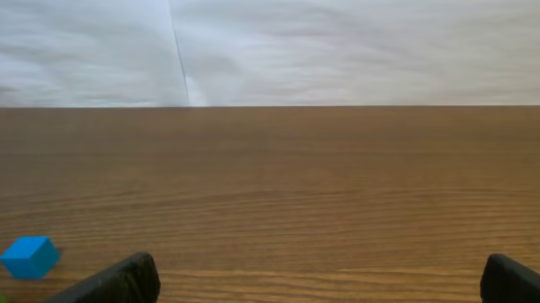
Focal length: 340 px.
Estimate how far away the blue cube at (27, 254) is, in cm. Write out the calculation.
Physical span ~ 3.9 cm
Endpoints: (15, 242), (47, 272)
Apparent span = sqrt((47 - 15)**2 + (272 - 242)**2) = 44 px
Depth = focal length * physical span / apparent span = 340 * 3.9 / 44 = 30.1 cm
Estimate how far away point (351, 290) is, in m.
0.294
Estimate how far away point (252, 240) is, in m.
0.346
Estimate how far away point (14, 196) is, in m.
0.408
